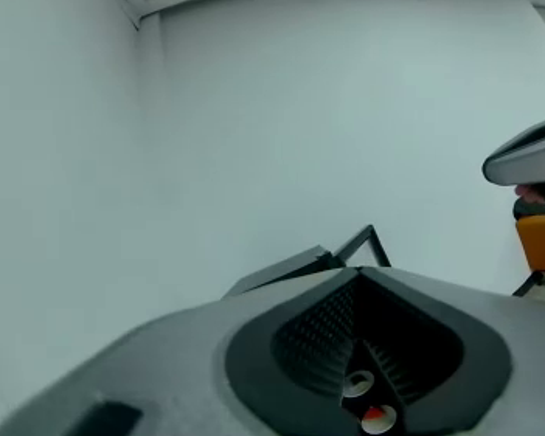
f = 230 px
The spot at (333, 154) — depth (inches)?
Approximately 46.4 inches.
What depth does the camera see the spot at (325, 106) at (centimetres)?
Looks like 118.4 centimetres.
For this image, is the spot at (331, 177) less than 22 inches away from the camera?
no
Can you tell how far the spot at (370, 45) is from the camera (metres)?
Depth: 1.163 metres.
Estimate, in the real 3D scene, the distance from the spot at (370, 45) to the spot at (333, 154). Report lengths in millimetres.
~839 millimetres
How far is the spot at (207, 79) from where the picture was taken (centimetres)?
124.3 centimetres or so.
